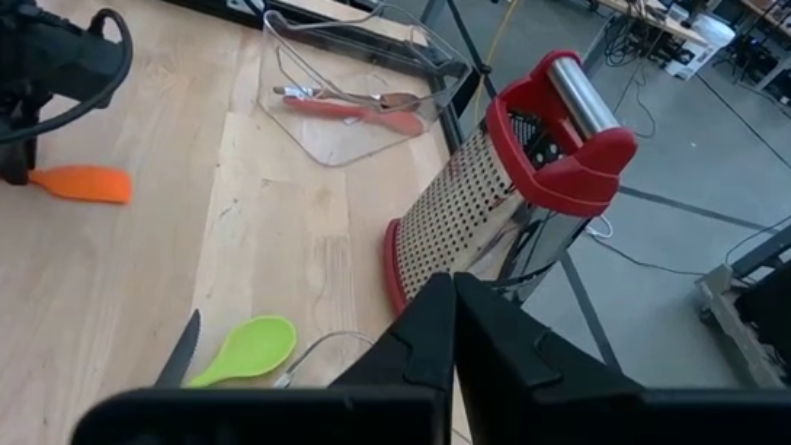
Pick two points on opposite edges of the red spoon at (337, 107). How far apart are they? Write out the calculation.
Real size ≈ 20.1 cm
Opposite edges: (284, 96), (423, 127)
Apparent size = √((423 - 284)² + (127 - 96)²) = 142 px
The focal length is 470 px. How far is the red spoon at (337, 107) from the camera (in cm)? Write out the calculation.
Distance from the camera = focal length × real size / apparent size = 470 × 20.1 / 142 = 66.5 cm
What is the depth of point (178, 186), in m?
0.45
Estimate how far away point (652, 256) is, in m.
2.45
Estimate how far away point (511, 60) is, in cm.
345.1
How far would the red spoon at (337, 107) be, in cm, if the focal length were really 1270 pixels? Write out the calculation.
Distance from the camera = focal length × real size / apparent size = 1270 × 20.1 / 142 = 179.8 cm
